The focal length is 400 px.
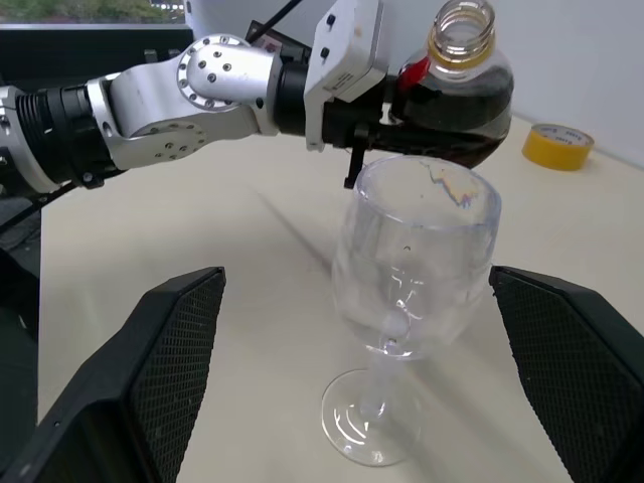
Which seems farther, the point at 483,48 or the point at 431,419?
the point at 431,419

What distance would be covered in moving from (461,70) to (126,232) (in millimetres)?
344

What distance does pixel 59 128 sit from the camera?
25.1 cm

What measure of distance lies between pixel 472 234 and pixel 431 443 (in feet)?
0.557

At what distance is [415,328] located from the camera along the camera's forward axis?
166 millimetres

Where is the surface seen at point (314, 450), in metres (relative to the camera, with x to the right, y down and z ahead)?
(-0.003, 0.131, 0.246)

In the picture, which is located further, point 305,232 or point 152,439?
point 305,232

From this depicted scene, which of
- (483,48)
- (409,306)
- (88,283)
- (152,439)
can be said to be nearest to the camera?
(152,439)

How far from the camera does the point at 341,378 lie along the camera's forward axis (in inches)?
11.23

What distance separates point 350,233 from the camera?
0.167 meters

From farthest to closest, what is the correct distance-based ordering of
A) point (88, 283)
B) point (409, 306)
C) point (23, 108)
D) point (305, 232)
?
point (305, 232) → point (88, 283) → point (23, 108) → point (409, 306)

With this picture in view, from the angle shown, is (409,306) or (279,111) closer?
(409,306)

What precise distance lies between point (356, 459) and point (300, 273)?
0.556 feet

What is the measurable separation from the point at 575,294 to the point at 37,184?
1.009 ft

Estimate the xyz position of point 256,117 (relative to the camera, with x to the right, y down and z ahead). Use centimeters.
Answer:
(-4.3, -8.4, 27.0)

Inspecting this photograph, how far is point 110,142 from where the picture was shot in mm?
260

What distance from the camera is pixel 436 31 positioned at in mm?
213

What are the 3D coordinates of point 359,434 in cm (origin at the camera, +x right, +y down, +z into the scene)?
(2.6, 12.5, 25.4)

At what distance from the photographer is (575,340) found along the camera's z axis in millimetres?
71

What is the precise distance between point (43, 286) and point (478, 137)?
366 millimetres

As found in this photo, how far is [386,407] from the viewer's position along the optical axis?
270mm

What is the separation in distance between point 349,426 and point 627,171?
605 millimetres

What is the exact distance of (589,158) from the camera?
0.619 metres
